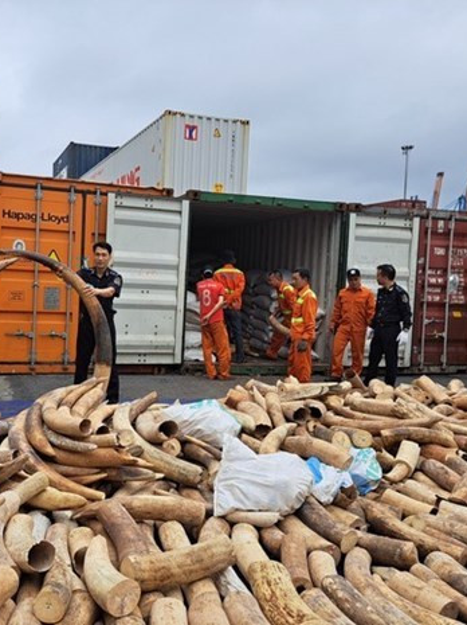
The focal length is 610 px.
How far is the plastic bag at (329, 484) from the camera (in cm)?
349.0
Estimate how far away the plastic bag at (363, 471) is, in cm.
379.7
